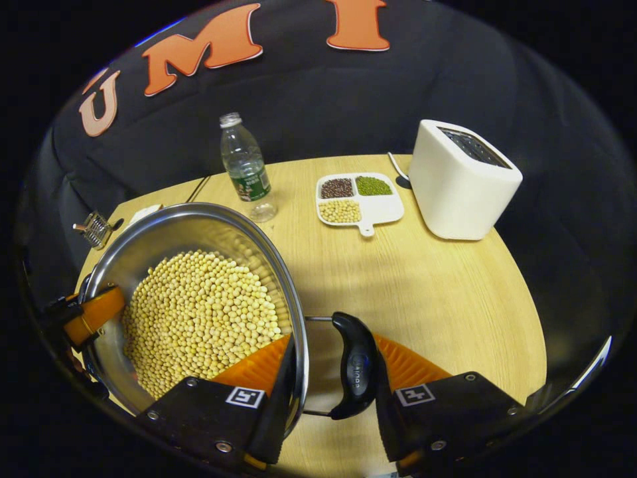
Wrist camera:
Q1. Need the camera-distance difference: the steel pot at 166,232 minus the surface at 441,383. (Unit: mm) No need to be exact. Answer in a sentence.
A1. The front-to-back separation from the surface at 441,383 back to the steel pot at 166,232 is 139 millimetres.

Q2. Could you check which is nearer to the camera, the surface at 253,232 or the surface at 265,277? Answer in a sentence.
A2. Between the surface at 253,232 and the surface at 265,277, the one closer to the camera is the surface at 253,232.

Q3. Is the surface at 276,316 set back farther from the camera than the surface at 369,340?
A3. yes

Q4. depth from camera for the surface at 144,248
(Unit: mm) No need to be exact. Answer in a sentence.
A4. The surface at 144,248 has a depth from the camera of 195 millimetres.

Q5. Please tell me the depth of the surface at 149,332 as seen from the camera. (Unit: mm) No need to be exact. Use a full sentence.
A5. The distance between the camera and the surface at 149,332 comes out to 165 millimetres.

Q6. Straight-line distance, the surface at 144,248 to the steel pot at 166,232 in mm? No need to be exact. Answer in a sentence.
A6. In the real scene, the surface at 144,248 and the steel pot at 166,232 are separated by 41 millimetres, point to point.

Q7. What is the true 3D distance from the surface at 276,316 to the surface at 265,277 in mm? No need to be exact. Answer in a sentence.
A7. A straight line from the surface at 276,316 to the surface at 265,277 would be 41 millimetres long.

